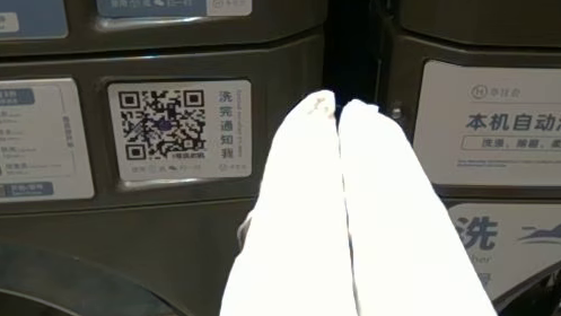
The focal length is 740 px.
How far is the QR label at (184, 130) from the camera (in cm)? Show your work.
Real span: about 10.1 cm
Endpoints: (114, 133), (250, 129)
Span in pixels = sqrt((250 - 114)^2 + (133 - 129)^2) = 136 px
Distance from the camera = focal length * real span / span in pixels = 740 * 10.1 / 136 = 55.0 cm
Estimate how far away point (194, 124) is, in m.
0.55
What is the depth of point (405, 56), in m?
0.54
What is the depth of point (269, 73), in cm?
53.3
